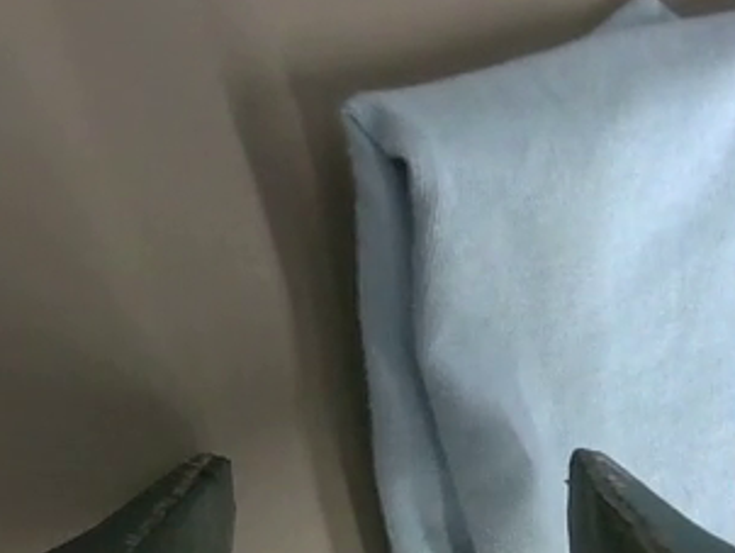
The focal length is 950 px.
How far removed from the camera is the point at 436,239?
135 mm

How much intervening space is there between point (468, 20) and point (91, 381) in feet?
0.274

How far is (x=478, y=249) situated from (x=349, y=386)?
3.8 centimetres

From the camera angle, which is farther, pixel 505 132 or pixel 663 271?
pixel 663 271

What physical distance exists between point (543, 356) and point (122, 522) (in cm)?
6.9

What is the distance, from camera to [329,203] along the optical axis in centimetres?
15.3

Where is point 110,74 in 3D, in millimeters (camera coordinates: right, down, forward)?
(-35, -27, 131)

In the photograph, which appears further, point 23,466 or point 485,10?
point 485,10

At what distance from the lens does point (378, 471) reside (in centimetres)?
16.1

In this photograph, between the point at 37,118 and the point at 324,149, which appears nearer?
the point at 37,118

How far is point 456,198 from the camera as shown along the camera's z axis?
0.133 metres

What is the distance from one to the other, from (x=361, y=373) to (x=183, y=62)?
5.9 cm

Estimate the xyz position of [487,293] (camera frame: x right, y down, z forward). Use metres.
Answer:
(0.018, 0.003, 0.140)

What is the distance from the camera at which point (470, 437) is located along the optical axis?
0.487ft

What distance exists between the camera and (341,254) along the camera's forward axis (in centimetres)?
15.6

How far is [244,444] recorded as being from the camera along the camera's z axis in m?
0.153

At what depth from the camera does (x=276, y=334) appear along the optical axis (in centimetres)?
15.2

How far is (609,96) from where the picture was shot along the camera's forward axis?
0.476 ft

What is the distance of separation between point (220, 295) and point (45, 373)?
0.028 meters

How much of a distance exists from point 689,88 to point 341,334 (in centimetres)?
6.9

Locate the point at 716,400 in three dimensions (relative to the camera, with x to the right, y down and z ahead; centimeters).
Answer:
(6.3, 2.2, 16.9)
